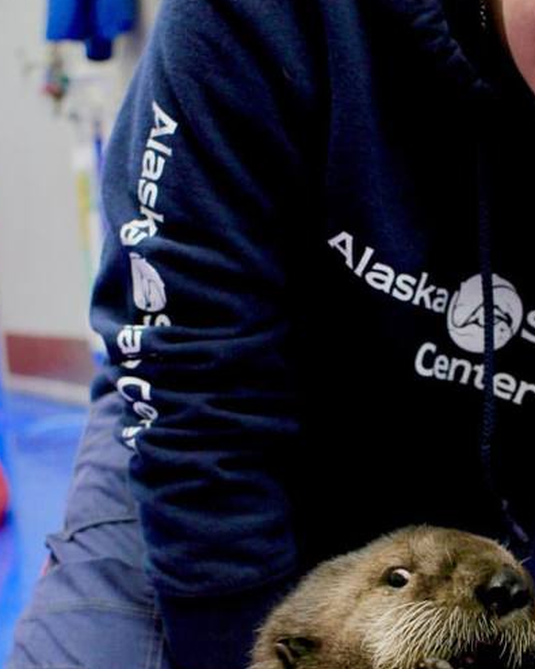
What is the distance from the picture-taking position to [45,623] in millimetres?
1344

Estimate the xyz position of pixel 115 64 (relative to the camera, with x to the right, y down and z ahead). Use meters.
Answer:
(-0.52, -0.92, 3.99)

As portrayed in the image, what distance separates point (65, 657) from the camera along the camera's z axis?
1294mm

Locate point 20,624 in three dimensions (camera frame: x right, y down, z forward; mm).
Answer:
(-301, 355, 1398)

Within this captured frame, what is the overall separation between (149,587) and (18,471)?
89.7 inches

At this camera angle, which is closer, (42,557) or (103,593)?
(103,593)

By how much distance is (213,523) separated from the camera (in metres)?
1.16

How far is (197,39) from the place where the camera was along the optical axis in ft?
3.81

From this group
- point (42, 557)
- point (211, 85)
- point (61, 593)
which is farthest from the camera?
point (42, 557)

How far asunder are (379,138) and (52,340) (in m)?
3.85

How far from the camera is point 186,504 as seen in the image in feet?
3.84

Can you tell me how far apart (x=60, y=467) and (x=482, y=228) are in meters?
2.55

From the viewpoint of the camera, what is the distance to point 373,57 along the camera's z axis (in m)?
1.16

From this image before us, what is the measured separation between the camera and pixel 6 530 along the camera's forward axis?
9.51 ft

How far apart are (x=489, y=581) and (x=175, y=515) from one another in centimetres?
40

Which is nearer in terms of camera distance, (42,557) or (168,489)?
(168,489)

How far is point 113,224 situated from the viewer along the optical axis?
128 centimetres

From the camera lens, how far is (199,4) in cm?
116

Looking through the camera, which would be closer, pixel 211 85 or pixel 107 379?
pixel 211 85

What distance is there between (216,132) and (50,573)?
0.60m

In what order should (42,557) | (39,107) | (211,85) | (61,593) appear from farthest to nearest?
(39,107) > (42,557) > (61,593) > (211,85)

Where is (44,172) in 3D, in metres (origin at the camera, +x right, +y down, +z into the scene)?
(-0.90, -0.65, 4.70)

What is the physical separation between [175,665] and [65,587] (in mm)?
191
